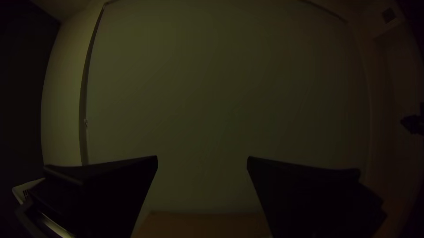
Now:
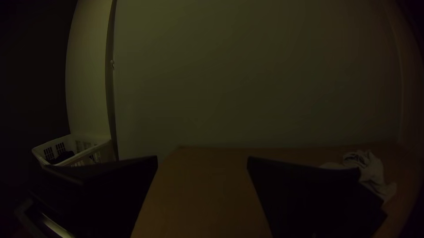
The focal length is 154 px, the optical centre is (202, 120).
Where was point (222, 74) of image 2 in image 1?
[188, 152]
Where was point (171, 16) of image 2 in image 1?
[142, 85]
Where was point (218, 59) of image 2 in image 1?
[185, 137]
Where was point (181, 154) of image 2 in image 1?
[154, 221]
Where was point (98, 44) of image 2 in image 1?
[72, 98]
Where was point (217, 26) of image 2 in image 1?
[186, 102]
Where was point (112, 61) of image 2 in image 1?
[86, 120]
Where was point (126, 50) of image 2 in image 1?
[98, 114]
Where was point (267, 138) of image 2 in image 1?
[229, 203]
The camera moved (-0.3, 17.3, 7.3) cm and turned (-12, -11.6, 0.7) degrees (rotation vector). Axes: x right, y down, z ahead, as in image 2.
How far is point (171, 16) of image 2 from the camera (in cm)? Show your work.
Match in image 1: (142, 85)
Lens distortion: too large to triangulate
Depth by eye ≈ 53.8 cm
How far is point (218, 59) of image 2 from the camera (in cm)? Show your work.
Match in image 1: (185, 137)
Lens distortion: too large to triangulate
Depth by eye ≈ 54.3 cm
